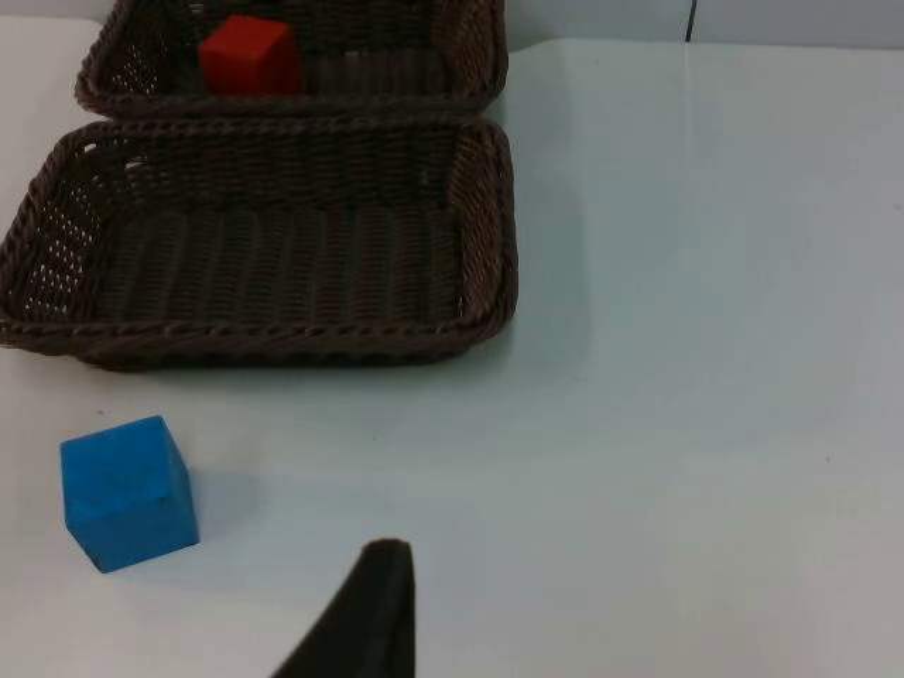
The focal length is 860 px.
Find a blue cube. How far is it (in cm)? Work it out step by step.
Location: (127, 490)
Edge pixels: (107, 431), (144, 560)
Apparent span = sqrt((144 - 107)**2 + (560 - 431)**2) = 134 px
Actual span ~ 6.7 cm
Distance = focal length * actual span / apparent span = 860 * 6.7 / 134 = 43.0 cm
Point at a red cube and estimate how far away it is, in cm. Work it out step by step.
Location: (249, 57)
Edge pixels: (199, 55), (298, 55)
Apparent span = 298 - 199 = 99 px
Actual span ~ 7.1 cm
Distance = focal length * actual span / apparent span = 860 * 7.1 / 99 = 61.7 cm
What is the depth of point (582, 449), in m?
0.469
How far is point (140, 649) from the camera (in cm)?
40.8
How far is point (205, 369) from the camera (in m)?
0.518
